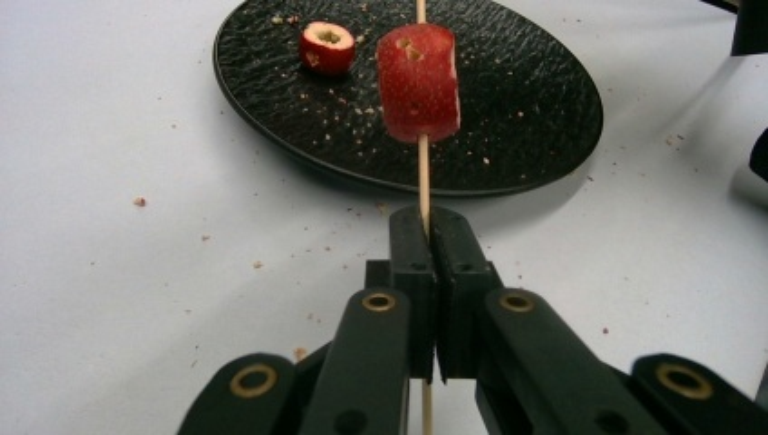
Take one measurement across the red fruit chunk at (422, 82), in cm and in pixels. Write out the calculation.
Physical span ~ 1.9 cm
Edges: (378, 86), (456, 80)
Span in pixels = sqrt((456 - 378)**2 + (86 - 80)**2) = 78 px
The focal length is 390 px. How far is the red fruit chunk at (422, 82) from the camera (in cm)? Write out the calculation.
Depth = focal length * physical span / span in pixels = 390 * 1.9 / 78 = 9.5 cm
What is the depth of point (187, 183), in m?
0.166
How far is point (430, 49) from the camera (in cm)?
9.5
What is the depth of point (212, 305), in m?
0.135
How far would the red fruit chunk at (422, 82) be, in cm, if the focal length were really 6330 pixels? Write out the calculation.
Depth = focal length * physical span / span in pixels = 6330 * 1.9 / 78 = 154.2 cm
